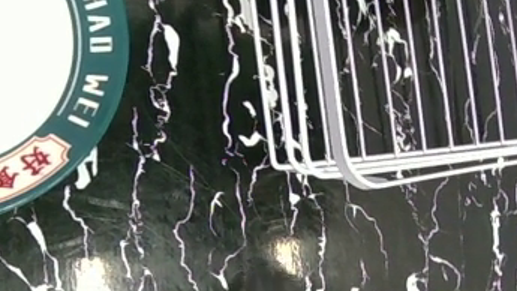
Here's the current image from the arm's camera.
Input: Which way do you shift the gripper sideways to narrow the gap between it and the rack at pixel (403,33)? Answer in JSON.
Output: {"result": "right"}
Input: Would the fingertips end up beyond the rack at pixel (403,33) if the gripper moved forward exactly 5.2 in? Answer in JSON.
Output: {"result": false}
